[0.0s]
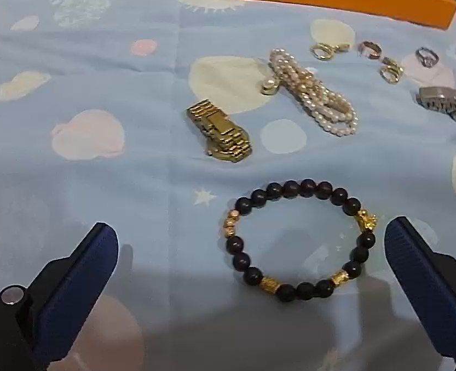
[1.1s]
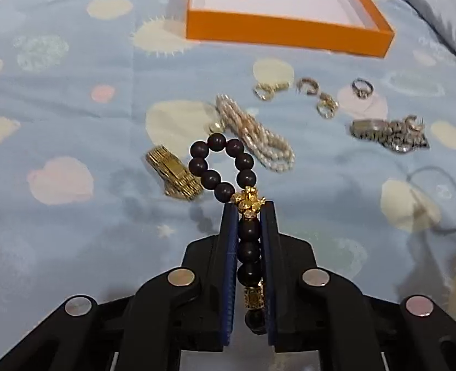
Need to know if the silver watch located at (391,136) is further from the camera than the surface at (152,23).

No.

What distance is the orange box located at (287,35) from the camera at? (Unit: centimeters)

28.0

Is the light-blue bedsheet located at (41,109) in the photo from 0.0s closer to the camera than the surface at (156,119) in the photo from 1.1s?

Yes.

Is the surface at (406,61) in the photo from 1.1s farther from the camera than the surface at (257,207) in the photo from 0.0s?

Yes.

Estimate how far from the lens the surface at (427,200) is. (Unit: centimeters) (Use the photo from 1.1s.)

21.3

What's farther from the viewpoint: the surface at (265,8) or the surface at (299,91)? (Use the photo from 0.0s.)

surface at (265,8)

